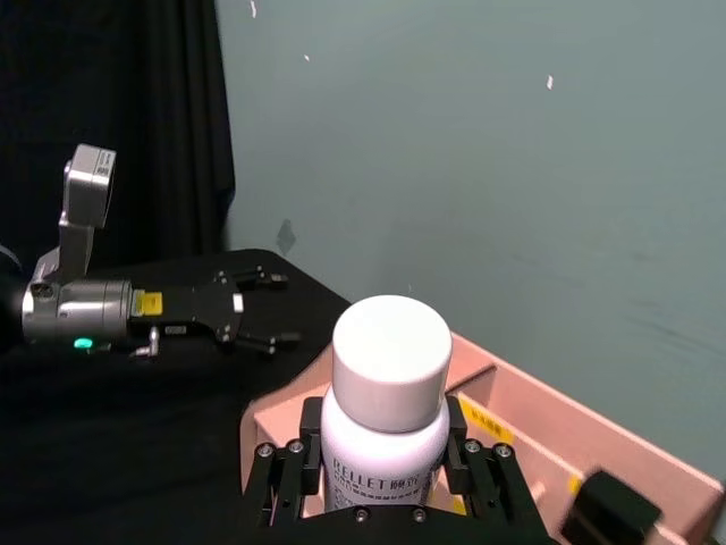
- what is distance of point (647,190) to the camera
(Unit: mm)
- 391 mm
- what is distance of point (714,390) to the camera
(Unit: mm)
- 381 mm
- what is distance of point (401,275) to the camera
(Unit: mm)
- 657 mm
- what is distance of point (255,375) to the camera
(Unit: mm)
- 548 mm
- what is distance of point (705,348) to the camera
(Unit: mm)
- 380 mm
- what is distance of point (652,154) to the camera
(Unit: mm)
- 383 mm
